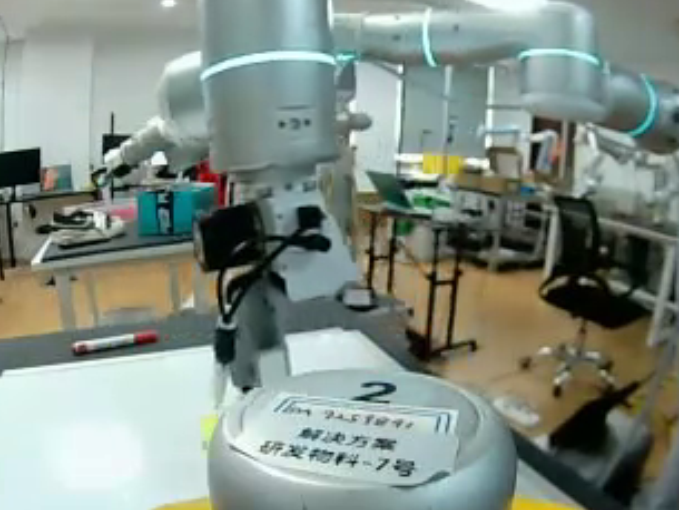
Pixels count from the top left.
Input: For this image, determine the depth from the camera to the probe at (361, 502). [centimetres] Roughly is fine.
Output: 6 cm
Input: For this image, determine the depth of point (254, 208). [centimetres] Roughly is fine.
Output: 33 cm
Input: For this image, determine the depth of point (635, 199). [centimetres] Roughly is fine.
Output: 349 cm
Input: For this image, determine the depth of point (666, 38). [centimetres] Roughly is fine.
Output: 363 cm
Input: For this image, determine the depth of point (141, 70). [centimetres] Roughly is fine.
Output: 456 cm
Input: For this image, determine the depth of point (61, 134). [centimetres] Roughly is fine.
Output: 427 cm
